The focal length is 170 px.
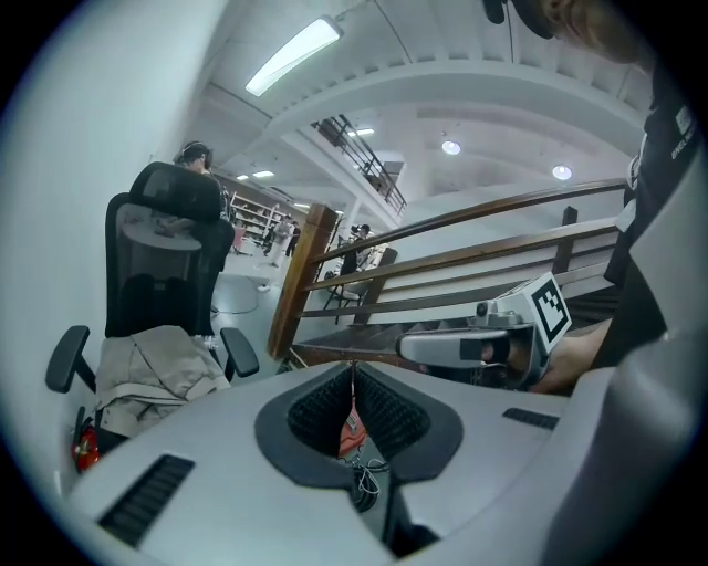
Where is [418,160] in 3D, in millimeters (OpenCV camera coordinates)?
(2094, -3837, 4469)

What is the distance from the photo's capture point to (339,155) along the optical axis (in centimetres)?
285.7

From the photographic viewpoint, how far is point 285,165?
3.433m

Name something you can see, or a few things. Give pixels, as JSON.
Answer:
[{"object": "office chair", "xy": [156, 244]}]

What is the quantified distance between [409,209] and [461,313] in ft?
5.350

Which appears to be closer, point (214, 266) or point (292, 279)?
point (214, 266)

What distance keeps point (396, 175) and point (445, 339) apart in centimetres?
586.2

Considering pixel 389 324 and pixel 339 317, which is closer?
pixel 389 324

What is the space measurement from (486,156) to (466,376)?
249.08 inches

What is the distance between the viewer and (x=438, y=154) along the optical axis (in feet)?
13.352

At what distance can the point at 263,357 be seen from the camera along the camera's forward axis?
127.4 cm

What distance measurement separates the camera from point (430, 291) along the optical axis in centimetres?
204.9

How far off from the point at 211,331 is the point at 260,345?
2.904ft

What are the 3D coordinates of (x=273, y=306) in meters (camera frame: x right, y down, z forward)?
(-1.094, 0.359, 2.177)

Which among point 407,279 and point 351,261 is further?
point 351,261

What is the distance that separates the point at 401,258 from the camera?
7.634ft

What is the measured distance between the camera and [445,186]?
511.1cm

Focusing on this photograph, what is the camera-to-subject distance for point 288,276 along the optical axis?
1215 millimetres
